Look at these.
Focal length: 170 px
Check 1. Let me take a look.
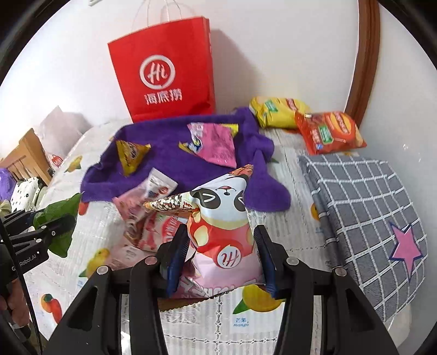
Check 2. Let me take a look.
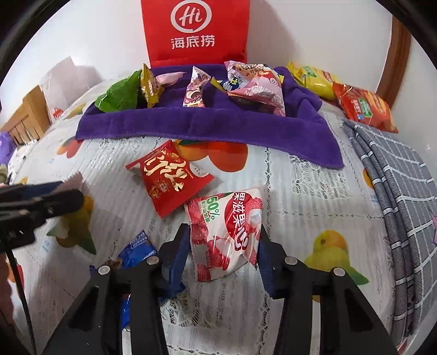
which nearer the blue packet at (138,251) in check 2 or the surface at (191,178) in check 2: blue packet at (138,251) in check 2
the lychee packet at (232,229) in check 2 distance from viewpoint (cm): 11.1
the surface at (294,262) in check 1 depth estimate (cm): 7.4
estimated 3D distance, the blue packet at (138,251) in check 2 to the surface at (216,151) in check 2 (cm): 12.0
